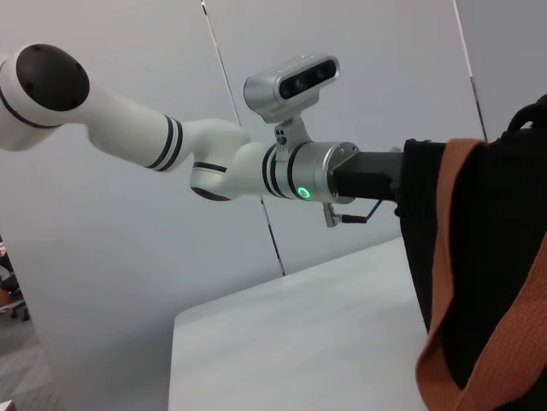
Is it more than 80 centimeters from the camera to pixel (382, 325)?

No.

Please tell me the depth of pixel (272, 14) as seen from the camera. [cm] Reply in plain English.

Pixel (272, 14) is at a depth of 82.9 centimeters.

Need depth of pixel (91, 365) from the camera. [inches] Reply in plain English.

From the lens, pixel (91, 365) is about 32.7 inches away.

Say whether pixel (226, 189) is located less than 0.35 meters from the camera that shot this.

No.

